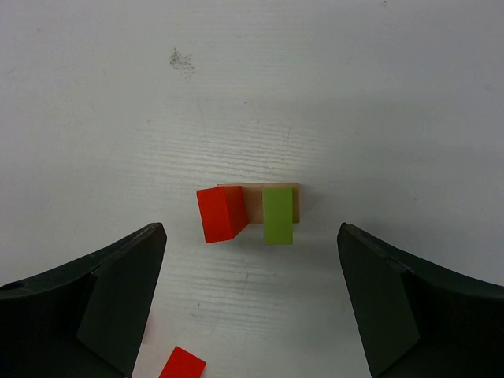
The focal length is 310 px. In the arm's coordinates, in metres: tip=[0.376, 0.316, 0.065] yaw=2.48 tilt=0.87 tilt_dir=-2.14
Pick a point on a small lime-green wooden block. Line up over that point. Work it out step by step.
Small lime-green wooden block: at (277, 198)
Going straight down, the gripper lands at: (257, 223)
Error right in the picture ≈ 0.014 m
Error up in the picture ≈ 0.016 m
Picture right, in the arm's axes = (cos(yaw), sin(yaw)) = (cos(2.48), sin(2.48)) = (-0.789, 0.614)
Picture up, in the arm's axes = (-sin(yaw), cos(yaw)) = (-0.614, -0.789)
Move = error right · picture right + error up · picture up = 0.014 · (-0.789, 0.614) + 0.016 · (-0.614, -0.789) = (-0.021, -0.004) m
New position = tip + move = (0.376, 0.316) + (-0.021, -0.004) = (0.355, 0.312) m
Length of the move = √((-0.021)² + (-0.004)²) = 0.021 m
Lined up to begin with (within 0.02 m)? 0.021 ≥ 0.02, so no
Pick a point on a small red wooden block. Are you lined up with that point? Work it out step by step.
Small red wooden block: at (183, 365)
Going straight down, the gripper lands at: (257, 223)
Error right in the picture ≈ -0.054 m
Error up in the picture ≈ -0.099 m
Picture right, in the arm's axes = (cos(yaw), sin(yaw)) = (cos(2.48), sin(2.48)) = (-0.789, 0.614)
Picture up, in the arm's axes = (-sin(yaw), cos(yaw)) = (-0.614, -0.789)
Move = error right · picture right + error up · picture up = -0.054 · (-0.789, 0.614) + (-0.099) · (-0.614, -0.789) = (0.103, 0.045) m
New position = tip + move = (0.376, 0.316) + (0.103, 0.045) = (0.479, 0.361) m
Length of the move = √(0.103² + 0.045²) = 0.112 m
Lined up (within 0.02 m)? 0.112 ≥ 0.02, so no
